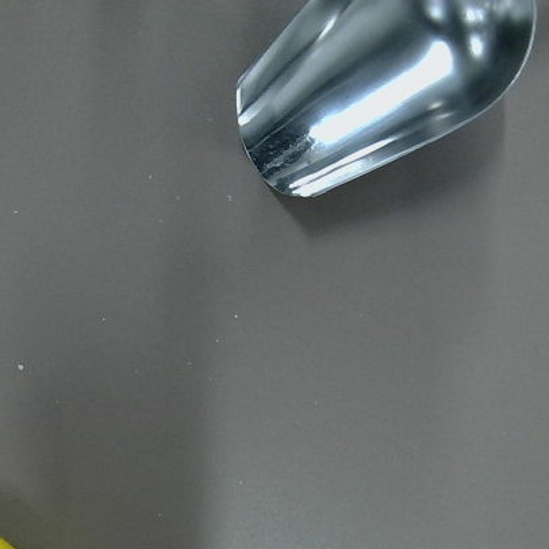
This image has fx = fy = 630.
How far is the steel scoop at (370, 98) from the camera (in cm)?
30.2
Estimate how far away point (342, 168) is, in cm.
31.1
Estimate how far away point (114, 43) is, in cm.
33.6
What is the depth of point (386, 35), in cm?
30.0
